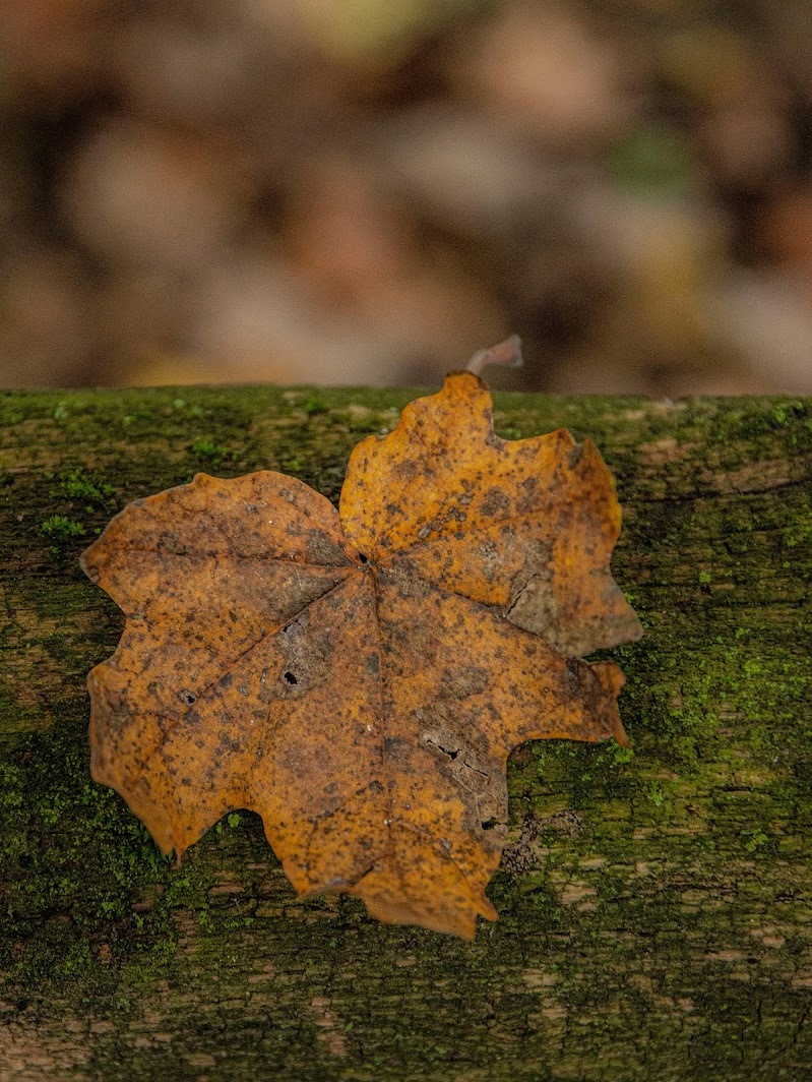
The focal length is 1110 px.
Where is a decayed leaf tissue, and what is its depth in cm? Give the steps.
Position in the image: (364, 654)
Endpoints: (100, 779), (619, 524)
Size in pixels = sqrt((619 - 100)**2 + (779 - 524)**2) = 578 px
Real size ~ 9.5 cm
Distance from the camera = focal length * real size / size in pixels = 1110 * 9.5 / 578 = 18.2 cm
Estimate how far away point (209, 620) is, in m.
0.184
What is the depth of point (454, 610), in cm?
18.4
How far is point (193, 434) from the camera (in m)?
0.210
